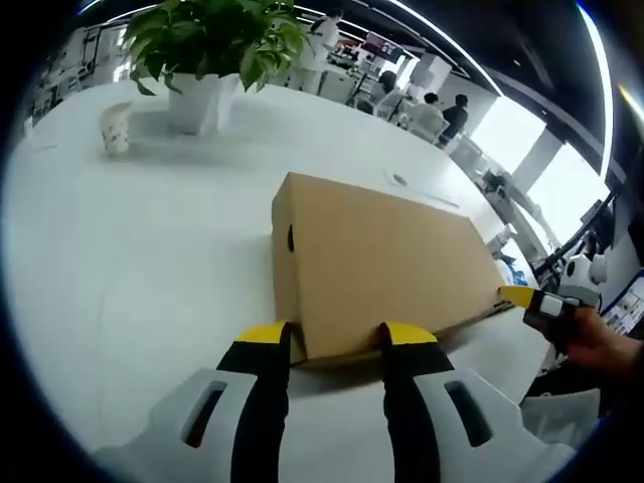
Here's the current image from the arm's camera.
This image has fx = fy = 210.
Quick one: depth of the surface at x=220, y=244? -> 21.5 centimetres
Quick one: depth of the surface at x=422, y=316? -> 13.6 centimetres
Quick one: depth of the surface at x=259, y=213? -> 26.4 centimetres
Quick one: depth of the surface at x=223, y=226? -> 23.0 centimetres
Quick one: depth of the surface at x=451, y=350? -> 23.1 centimetres
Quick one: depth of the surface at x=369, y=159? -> 51.1 centimetres
